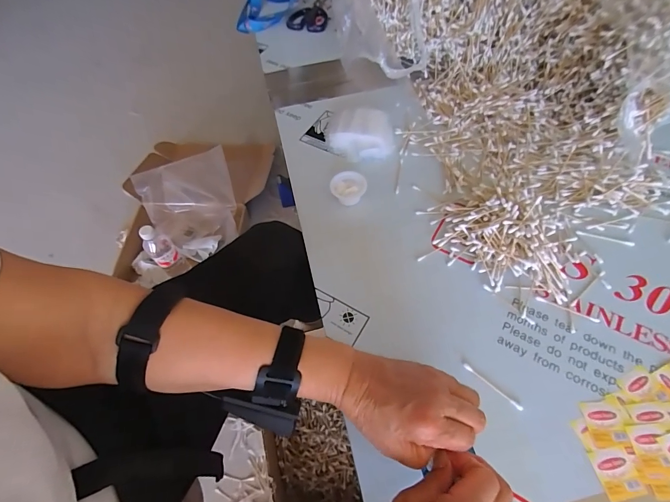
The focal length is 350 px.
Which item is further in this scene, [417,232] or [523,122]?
[523,122]

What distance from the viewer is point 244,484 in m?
0.733

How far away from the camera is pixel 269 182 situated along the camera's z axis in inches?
40.99

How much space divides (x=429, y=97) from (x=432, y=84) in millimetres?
45

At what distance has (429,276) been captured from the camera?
469 mm

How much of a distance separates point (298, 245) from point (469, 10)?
1.632ft

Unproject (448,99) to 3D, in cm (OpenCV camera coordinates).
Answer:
(20.1, -26.7, 61.6)

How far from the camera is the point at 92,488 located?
25.2 centimetres

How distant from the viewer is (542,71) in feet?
1.974

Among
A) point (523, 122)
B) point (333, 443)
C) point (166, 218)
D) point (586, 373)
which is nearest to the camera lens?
point (586, 373)

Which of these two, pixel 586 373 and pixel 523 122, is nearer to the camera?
pixel 586 373

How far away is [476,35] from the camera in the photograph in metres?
0.604

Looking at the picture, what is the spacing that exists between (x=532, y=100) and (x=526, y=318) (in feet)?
1.227

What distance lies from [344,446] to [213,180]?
0.770m

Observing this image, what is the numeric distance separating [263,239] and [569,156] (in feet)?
1.566

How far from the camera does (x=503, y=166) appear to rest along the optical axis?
542 millimetres

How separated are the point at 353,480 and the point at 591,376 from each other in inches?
19.78

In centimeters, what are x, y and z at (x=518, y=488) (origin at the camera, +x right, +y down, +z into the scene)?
(18.4, 23.8, 34.9)

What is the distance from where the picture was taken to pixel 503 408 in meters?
0.384

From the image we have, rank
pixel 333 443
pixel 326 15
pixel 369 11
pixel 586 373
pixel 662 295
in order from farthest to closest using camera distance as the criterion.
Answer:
pixel 326 15
pixel 333 443
pixel 369 11
pixel 662 295
pixel 586 373

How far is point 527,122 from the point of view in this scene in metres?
0.574

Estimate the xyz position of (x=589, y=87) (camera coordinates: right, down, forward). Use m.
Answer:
(0.396, -0.255, 0.542)
